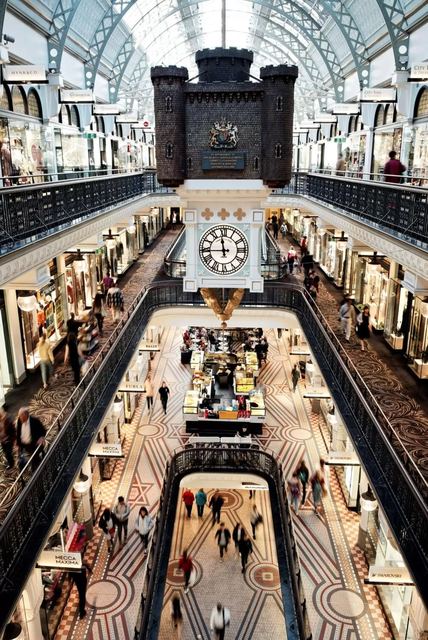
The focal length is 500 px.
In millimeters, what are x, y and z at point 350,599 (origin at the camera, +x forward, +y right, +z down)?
(11359, 3078, 6322)

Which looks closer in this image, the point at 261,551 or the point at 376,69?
the point at 261,551

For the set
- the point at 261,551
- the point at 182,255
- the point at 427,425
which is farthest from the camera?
the point at 182,255

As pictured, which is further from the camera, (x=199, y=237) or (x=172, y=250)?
(x=172, y=250)

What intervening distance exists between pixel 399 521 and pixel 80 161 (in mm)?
19600

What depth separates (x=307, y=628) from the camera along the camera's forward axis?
9.23 meters

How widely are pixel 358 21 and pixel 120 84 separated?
49.1 ft

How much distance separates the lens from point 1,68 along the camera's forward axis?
1272 cm

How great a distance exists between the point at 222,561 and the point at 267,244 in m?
18.7

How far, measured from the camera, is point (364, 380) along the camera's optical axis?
1141 cm

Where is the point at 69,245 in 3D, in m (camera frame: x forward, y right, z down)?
(10.74, -3.10, -1.58)

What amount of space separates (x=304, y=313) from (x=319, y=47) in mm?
15897

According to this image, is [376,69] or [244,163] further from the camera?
[376,69]

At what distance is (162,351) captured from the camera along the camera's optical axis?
2758 centimetres

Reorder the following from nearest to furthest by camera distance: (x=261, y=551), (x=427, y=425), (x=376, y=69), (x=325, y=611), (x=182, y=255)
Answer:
(x=427, y=425) → (x=325, y=611) → (x=261, y=551) → (x=376, y=69) → (x=182, y=255)

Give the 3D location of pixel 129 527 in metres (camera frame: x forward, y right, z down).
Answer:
(13.79, -2.31, 5.70)

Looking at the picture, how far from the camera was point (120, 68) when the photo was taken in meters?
27.1

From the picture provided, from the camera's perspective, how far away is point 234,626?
36.3 feet

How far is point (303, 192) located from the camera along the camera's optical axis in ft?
75.9

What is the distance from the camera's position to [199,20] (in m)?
38.7

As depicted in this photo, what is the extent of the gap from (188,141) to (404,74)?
25.6 ft

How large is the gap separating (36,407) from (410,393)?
785 centimetres

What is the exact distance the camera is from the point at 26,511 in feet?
21.2
